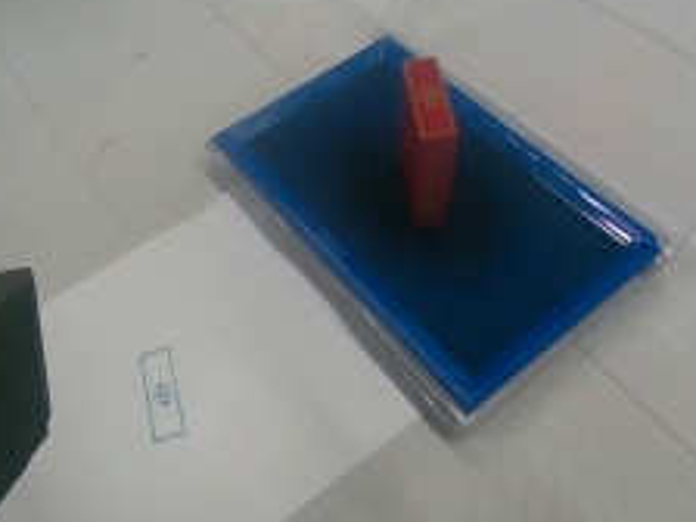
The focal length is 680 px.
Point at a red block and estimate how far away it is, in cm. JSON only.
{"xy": [427, 144], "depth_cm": 18.4}
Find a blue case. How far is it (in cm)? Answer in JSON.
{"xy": [529, 284], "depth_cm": 20.3}
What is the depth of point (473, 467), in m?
0.190
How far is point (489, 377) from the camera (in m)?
0.187
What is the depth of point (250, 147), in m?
0.242
